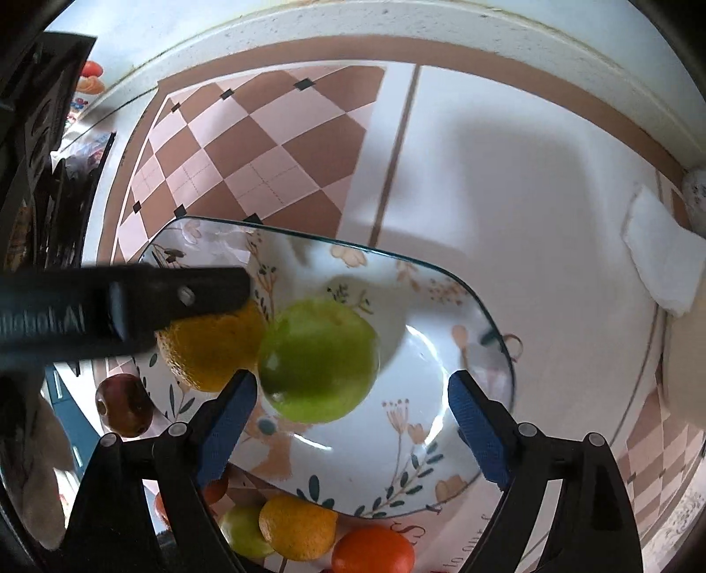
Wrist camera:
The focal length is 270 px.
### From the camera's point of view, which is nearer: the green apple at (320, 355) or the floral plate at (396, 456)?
the green apple

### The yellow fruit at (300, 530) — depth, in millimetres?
130 mm

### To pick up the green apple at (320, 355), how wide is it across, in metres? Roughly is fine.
0.05 m

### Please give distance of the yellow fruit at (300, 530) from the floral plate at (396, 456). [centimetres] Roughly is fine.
8 cm

